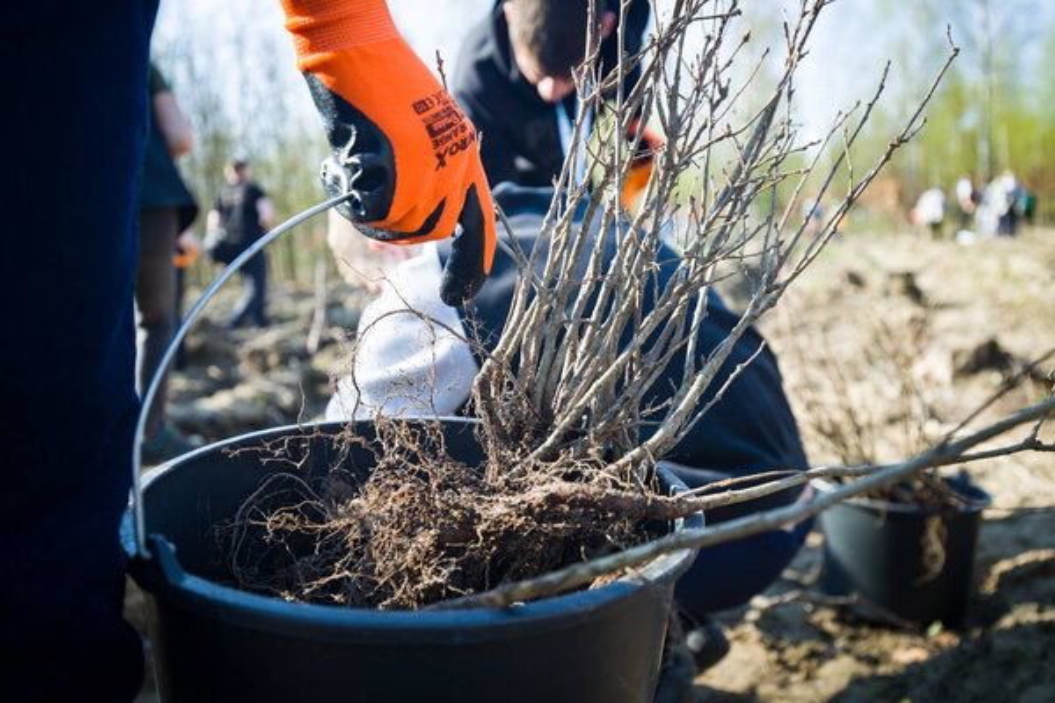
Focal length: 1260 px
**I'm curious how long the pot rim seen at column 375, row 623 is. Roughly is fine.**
About 0.4 m

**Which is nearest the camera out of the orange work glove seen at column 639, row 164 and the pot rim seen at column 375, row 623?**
The pot rim

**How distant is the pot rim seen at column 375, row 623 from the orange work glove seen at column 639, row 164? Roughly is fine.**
About 0.9 m

